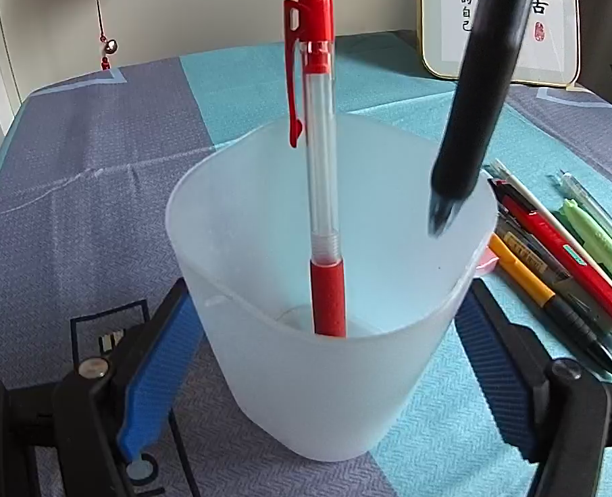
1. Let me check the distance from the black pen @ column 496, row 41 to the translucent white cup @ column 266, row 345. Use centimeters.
6.9 centimeters
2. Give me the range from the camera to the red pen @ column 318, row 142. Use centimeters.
11.0 centimeters
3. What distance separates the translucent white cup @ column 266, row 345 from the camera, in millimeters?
78 millimeters
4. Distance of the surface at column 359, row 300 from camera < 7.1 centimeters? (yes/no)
no
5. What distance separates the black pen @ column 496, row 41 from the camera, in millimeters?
58 millimeters
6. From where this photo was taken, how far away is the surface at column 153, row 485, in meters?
0.123 meters
